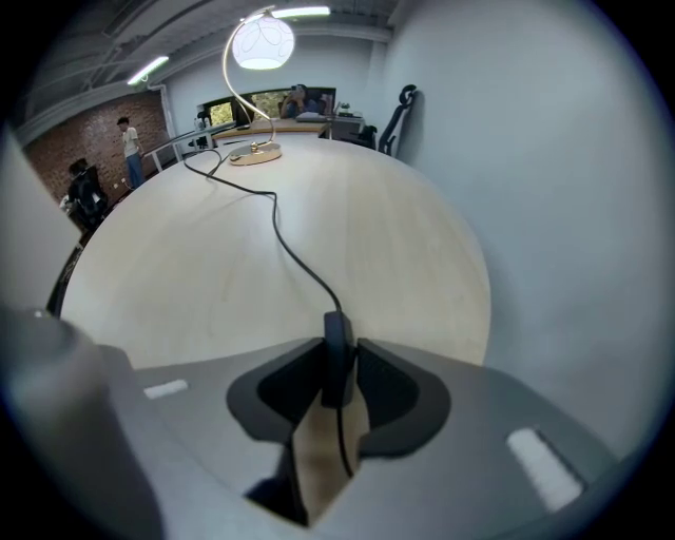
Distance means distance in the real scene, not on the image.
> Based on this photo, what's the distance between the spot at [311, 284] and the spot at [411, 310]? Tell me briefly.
Just about 3.7 in.
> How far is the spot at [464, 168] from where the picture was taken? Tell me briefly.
Looks like 21.9 in.
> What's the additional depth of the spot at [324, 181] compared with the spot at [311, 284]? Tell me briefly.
Approximately 5.5 in.
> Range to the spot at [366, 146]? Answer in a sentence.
I'd estimate 45.1 in.
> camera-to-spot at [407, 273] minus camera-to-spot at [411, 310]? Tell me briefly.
1.0 in farther.
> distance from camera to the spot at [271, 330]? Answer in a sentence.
The spot at [271, 330] sits about 4.4 in away.
